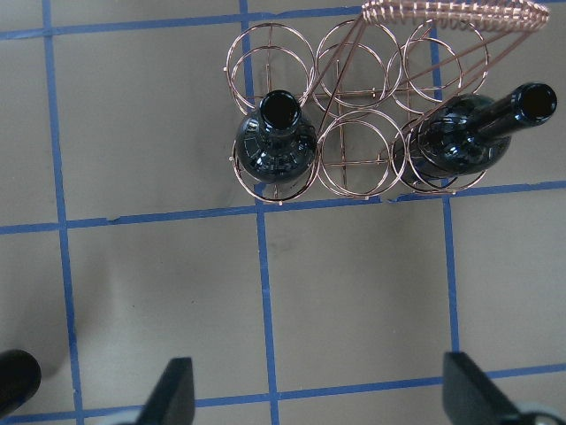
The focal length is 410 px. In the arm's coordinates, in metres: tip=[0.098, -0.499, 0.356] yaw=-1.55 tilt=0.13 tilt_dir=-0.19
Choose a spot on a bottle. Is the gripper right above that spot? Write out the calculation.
Bottle: pixel (276, 137)
Going straight down, the gripper lands at: (288, 267)
Gap right in the image: about -0.014 m
Gap up in the image: about 0.115 m
Image right, in the arm's axes = (cos(yaw), sin(yaw)) = (cos(-1.55), sin(-1.55)) = (0.021, -1.000)
Image up, in the arm's axes = (-sin(yaw), cos(yaw)) = (1.000, 0.021)
Move = gap right * image right + gap up * image up = -0.014 * (0.021, -1.000) + 0.115 * (1.000, 0.021) = (0.115, 0.016) m
New position = tip + move = (0.098, -0.499) + (0.115, 0.016) = (0.213, -0.483) m
Distance to move = sqrt(0.115^2 + 0.016^2) = 0.116 m
Lined up (within 0.02 m)? 0.116 >= 0.02, so no
